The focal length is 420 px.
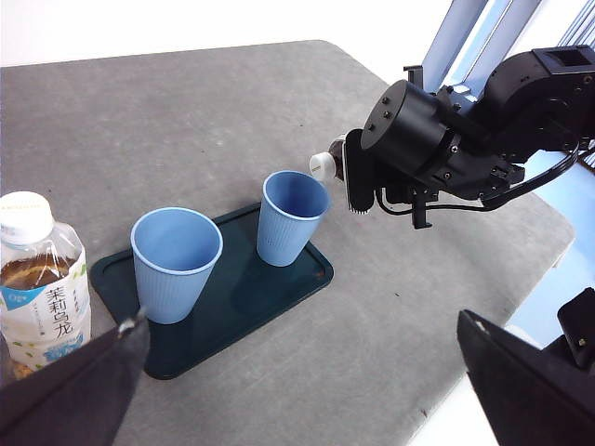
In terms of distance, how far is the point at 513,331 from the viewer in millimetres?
618

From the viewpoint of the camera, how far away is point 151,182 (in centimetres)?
59.9

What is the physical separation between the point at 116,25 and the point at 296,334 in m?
0.628

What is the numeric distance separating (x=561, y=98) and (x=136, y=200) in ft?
1.615

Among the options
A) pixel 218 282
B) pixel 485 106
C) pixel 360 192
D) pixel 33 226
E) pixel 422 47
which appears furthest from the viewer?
pixel 422 47

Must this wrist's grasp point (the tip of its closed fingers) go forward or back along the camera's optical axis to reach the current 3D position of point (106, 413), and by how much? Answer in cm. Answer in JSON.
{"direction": "back", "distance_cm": 2.3}

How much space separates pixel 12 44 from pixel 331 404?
700 mm

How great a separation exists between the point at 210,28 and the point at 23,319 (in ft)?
2.524

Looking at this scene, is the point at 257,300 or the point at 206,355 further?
the point at 257,300

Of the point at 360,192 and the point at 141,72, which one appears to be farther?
the point at 141,72

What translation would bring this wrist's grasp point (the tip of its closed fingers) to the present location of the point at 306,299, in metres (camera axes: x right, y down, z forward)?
(0.001, 0.068, 0.419)

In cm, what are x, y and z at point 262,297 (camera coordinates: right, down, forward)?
(-5.2, 9.2, 52.1)

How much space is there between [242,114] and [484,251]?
1.632 ft

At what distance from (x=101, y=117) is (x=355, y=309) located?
48.5 cm

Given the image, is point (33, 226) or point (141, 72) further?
point (141, 72)

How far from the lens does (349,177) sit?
394mm

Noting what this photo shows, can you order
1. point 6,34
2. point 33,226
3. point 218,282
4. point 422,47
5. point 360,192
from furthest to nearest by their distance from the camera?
point 422,47 → point 6,34 → point 218,282 → point 360,192 → point 33,226

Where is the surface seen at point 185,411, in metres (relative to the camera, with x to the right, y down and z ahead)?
(-0.114, 0.181, 0.408)

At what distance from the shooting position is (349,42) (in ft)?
4.182

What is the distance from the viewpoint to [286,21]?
40.70 inches

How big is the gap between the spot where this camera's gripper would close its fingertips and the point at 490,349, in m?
0.049

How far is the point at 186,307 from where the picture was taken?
0.445 m

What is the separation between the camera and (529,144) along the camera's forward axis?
0.325 metres

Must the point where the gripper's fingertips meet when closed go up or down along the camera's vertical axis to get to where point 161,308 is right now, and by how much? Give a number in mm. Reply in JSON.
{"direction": "down", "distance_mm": 57}

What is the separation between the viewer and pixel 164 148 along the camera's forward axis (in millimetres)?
658

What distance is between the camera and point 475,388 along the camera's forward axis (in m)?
0.111

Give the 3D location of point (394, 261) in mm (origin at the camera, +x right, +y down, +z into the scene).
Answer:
(137, 58, 641)
